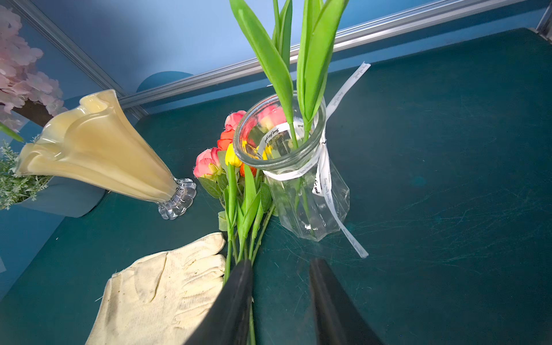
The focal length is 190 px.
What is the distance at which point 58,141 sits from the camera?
303 mm

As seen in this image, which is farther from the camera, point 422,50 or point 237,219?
point 422,50

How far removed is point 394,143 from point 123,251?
581 mm

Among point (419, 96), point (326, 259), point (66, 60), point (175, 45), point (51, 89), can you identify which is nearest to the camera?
point (326, 259)

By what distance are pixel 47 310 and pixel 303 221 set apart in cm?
56.7

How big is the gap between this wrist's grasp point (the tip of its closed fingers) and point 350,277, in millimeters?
206

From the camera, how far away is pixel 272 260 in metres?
0.30

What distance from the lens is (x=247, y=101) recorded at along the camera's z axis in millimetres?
589

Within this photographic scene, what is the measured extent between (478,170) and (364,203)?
158 millimetres

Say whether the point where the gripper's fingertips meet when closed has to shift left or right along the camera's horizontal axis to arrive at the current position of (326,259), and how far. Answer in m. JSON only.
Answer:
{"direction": "right", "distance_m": 0.071}

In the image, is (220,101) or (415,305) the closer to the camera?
(415,305)

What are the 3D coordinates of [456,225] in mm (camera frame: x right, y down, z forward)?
(229, 74, 245)

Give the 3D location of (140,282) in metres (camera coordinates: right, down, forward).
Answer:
(-0.243, 0.200, 0.345)

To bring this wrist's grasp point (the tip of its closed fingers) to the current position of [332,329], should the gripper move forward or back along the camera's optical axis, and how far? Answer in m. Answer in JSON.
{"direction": "back", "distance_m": 0.039}

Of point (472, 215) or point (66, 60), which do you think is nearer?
point (472, 215)

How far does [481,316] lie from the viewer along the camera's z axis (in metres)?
0.20

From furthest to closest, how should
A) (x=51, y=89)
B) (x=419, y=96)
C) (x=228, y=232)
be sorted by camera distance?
1. (x=51, y=89)
2. (x=419, y=96)
3. (x=228, y=232)

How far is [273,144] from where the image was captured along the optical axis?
233 millimetres

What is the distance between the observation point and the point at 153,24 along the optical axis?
529mm

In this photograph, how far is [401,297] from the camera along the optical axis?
226 mm

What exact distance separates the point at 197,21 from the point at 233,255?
53.6cm

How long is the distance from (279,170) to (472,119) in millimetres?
349

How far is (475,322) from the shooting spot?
197mm

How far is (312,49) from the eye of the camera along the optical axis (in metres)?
0.14

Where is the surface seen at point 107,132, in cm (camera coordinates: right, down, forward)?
(-23.9, -4.0, 27.2)

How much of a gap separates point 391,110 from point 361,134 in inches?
3.03

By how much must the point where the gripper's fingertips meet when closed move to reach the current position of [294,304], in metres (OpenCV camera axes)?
(0.024, 0.125, 0.163)
